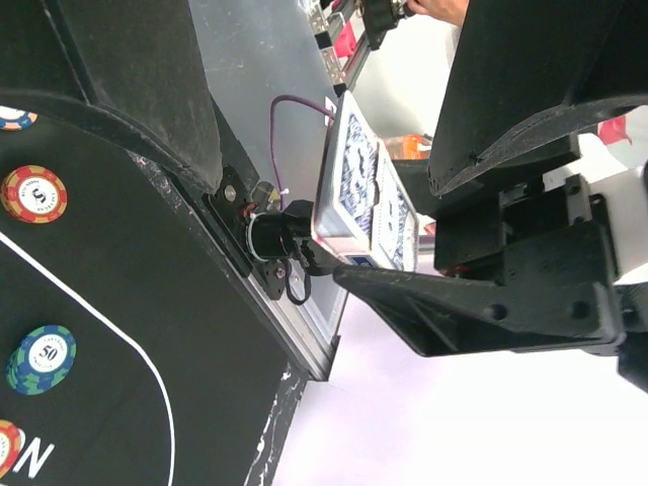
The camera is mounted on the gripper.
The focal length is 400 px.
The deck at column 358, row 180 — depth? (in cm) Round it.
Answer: 18
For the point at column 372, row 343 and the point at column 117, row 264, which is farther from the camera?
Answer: point at column 372, row 343
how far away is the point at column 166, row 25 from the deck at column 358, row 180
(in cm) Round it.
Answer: 11
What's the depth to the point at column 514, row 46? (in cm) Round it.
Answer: 8
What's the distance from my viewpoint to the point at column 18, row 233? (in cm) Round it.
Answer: 28
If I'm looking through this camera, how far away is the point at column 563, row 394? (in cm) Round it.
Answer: 55
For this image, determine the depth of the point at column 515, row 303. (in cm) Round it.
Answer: 18
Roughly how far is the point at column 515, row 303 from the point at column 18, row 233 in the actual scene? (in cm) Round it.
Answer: 33
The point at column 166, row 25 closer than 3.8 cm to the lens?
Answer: No.
